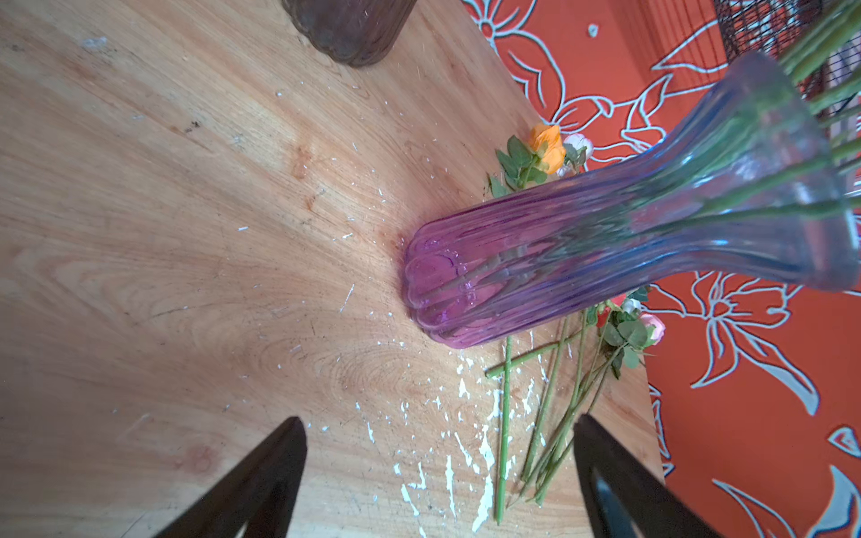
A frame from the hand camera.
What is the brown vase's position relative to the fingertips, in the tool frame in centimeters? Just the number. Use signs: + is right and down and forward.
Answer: [-6.4, -13.2, 22.5]
